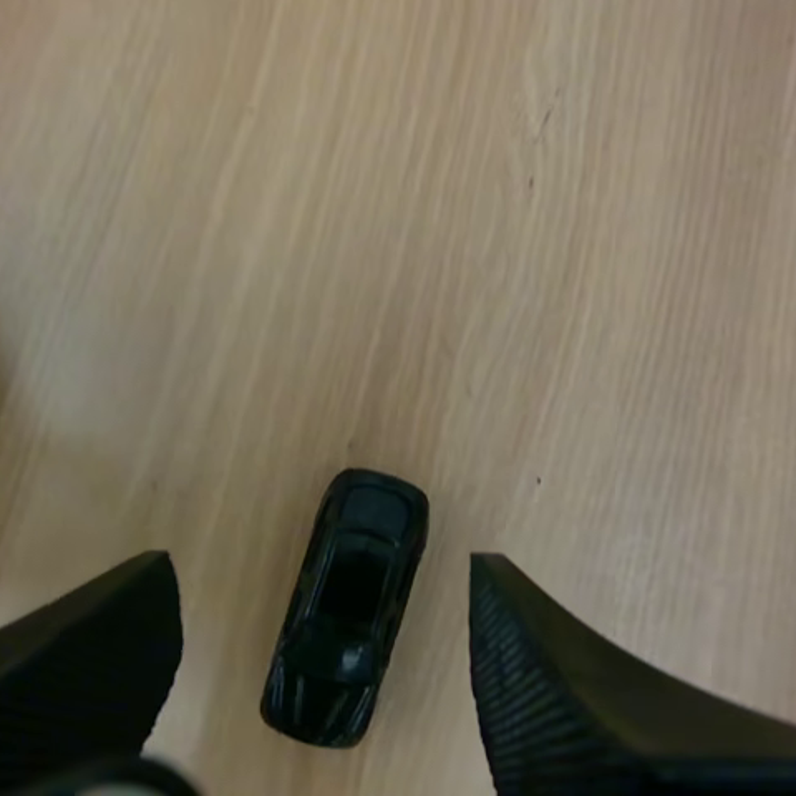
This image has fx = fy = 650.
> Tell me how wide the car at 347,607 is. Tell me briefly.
The car at 347,607: about 3 centimeters.
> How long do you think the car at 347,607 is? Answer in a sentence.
That's around 7 centimeters.
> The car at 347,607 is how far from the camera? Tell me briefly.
Somewhere near 15 centimeters.
